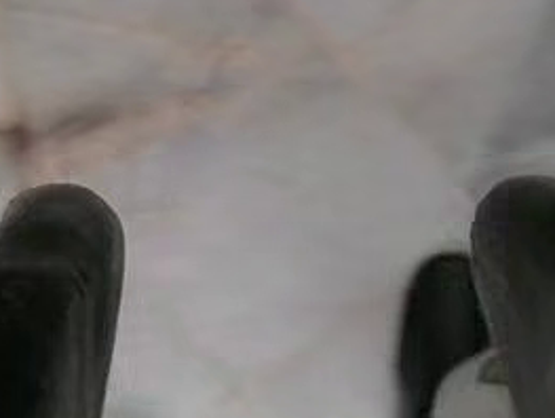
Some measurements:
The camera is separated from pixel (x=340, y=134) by 0.644 m.
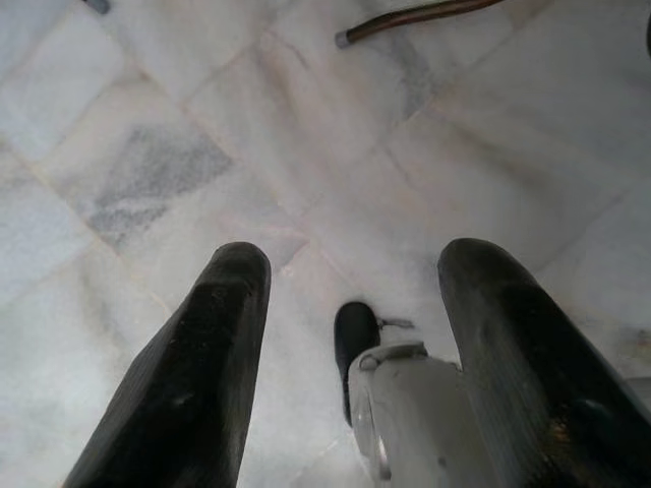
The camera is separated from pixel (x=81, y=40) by 0.703 m.
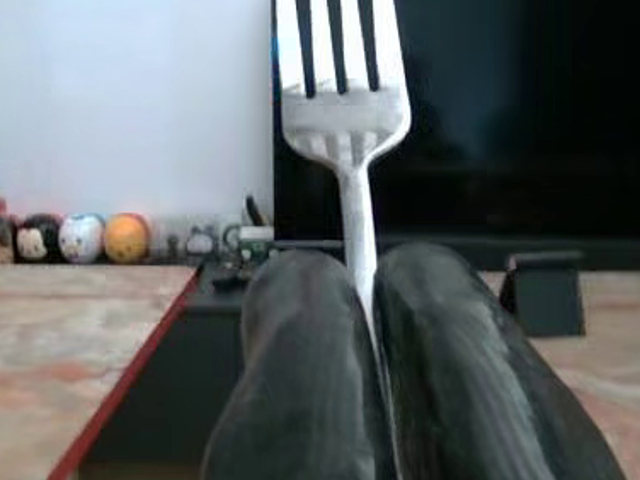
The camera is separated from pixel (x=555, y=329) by 0.679 m.
